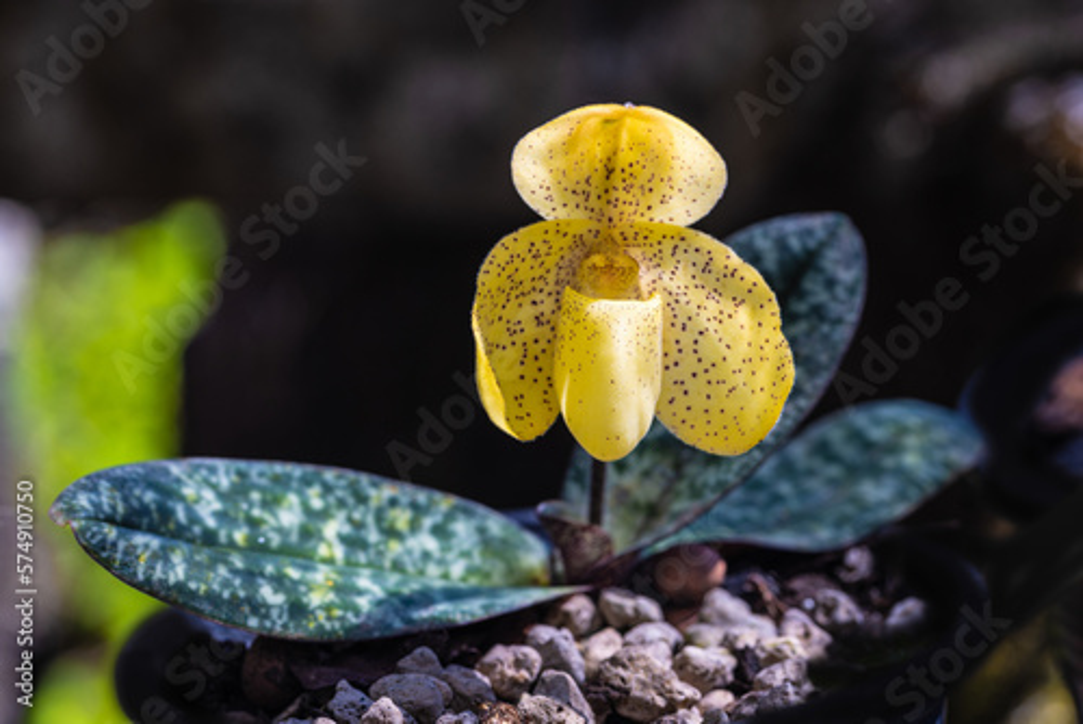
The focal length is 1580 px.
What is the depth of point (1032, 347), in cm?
40.1
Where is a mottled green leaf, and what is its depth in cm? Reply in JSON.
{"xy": [304, 547], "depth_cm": 25.4}
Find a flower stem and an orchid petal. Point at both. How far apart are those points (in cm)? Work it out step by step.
Flower stem: at (598, 490), depth ≈ 27.0 cm
Orchid petal: at (713, 339), depth ≈ 25.2 cm
Offset across the image ≈ 3.1 cm
Depth offset = 27.0 − 25.2 = 1.8 cm
Total distance = √(offset across the image² + depth offset²) = √(3.1² + 1.8²) = 3.6 cm
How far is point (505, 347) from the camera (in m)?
0.25
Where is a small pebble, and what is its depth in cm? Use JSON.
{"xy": [705, 668], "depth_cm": 24.7}
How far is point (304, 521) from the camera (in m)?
0.26
